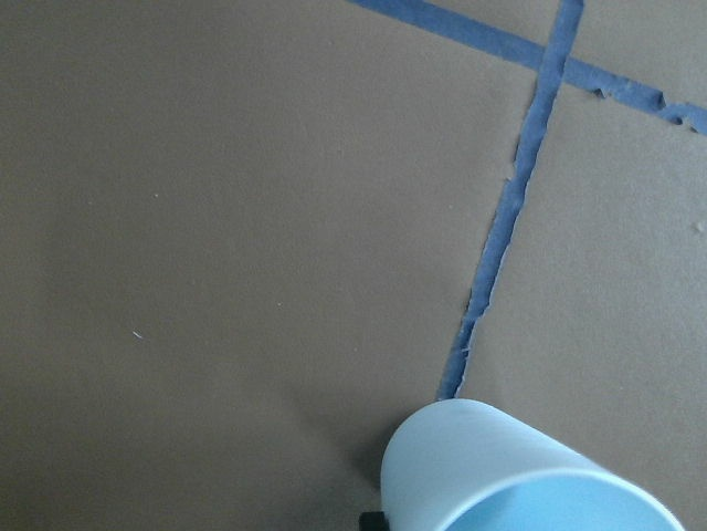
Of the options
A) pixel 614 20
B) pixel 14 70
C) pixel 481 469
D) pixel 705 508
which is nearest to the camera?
pixel 481 469

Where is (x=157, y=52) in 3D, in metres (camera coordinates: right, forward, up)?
(-0.070, 0.182, 0.077)

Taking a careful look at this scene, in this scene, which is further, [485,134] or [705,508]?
[705,508]

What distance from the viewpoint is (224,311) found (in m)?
0.191

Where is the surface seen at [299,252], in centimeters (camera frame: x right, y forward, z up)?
(-2.0, 19.3, 0.6)

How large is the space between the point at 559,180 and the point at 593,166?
15mm

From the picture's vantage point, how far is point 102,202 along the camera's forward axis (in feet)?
0.602

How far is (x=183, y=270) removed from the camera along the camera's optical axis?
0.618 ft

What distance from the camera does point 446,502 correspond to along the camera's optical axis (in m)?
0.137

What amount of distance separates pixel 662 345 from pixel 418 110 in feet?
0.457

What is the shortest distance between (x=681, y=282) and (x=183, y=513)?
21.8 cm

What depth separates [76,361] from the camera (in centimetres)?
18.6

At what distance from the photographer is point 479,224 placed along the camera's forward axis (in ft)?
0.655

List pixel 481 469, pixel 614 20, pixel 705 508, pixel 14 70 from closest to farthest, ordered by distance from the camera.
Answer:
pixel 481 469 < pixel 14 70 < pixel 614 20 < pixel 705 508

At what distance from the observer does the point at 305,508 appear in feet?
0.653

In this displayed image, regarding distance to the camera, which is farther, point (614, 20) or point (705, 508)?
point (705, 508)

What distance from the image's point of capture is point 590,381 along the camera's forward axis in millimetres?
210

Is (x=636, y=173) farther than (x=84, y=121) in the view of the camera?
Yes

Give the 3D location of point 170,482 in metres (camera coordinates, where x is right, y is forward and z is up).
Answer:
(-0.069, 0.193, -0.081)

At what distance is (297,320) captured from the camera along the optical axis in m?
0.194

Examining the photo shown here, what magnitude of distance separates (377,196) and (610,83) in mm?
103

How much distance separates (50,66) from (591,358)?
0.231 metres

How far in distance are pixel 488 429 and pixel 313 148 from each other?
0.384ft
